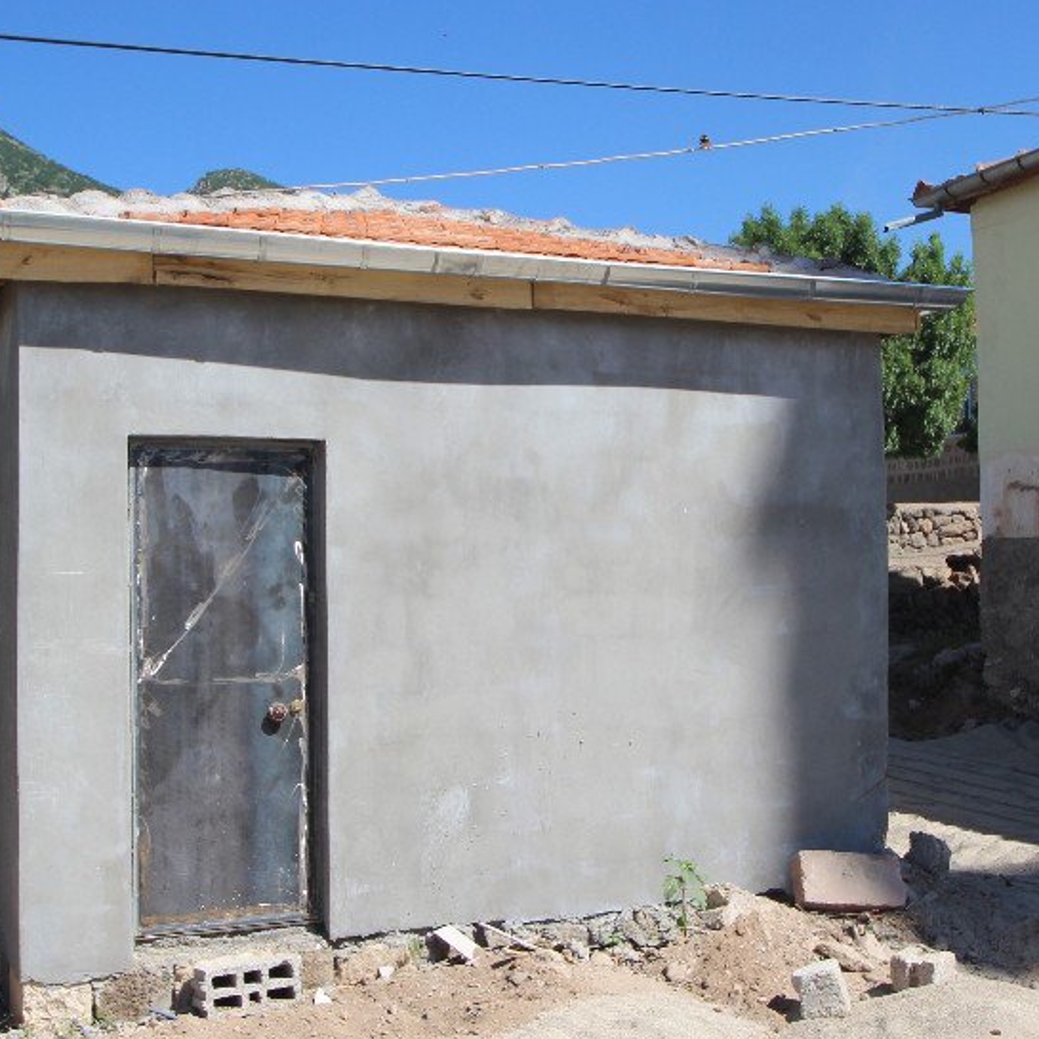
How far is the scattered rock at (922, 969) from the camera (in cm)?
561.3
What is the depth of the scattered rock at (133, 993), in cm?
536.7
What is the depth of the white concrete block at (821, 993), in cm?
543.0
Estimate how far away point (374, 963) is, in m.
5.766
